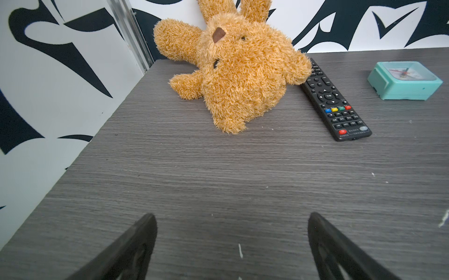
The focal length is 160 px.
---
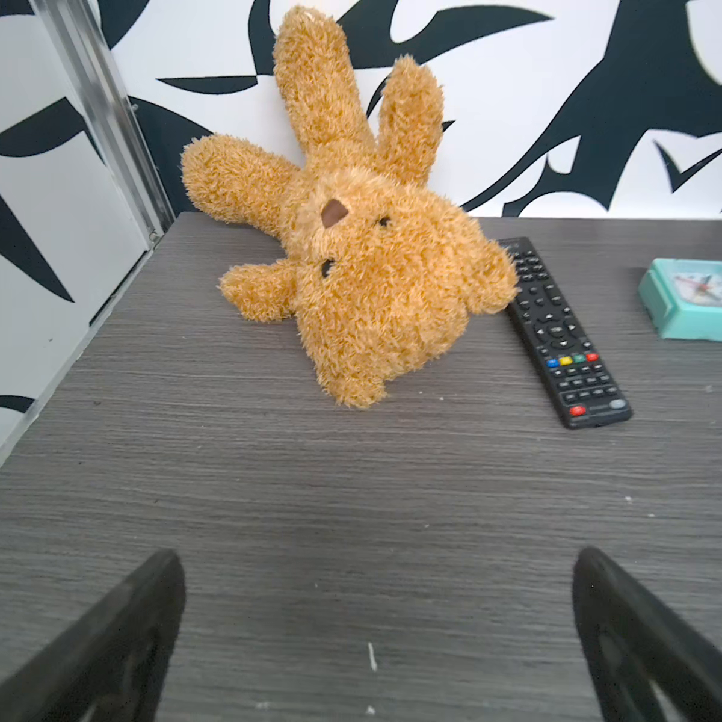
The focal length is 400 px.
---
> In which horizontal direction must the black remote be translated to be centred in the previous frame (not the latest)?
left
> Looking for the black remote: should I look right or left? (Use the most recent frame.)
right
